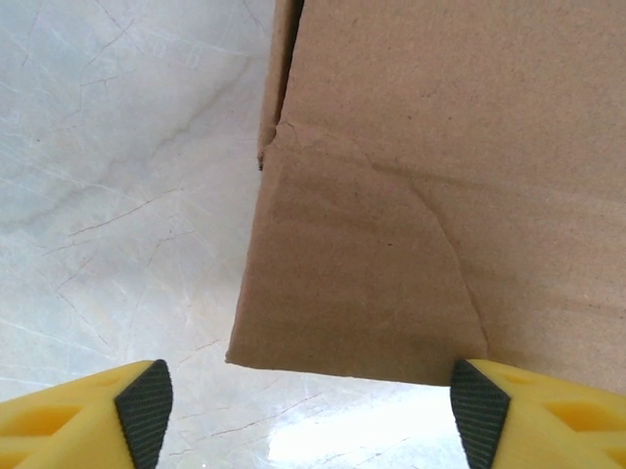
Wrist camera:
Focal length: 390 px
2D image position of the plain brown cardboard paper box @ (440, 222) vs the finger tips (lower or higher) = higher
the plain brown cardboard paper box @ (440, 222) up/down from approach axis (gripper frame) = 2.9 cm up
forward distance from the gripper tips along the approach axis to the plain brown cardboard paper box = 2.9 cm
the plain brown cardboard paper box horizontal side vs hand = right
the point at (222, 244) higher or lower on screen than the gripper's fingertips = higher
